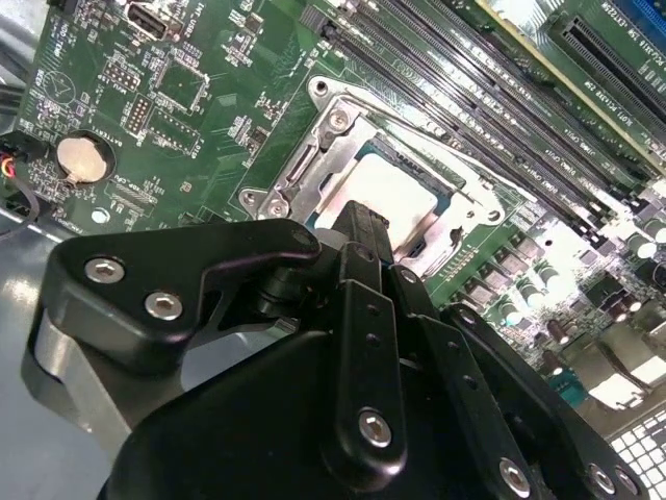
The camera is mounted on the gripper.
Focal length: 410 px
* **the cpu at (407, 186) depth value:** 17.3 cm
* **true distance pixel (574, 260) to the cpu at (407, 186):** 9.6 cm
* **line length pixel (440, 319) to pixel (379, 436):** 6.4 cm
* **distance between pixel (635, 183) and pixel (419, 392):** 14.6 cm
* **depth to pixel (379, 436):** 6.4 cm
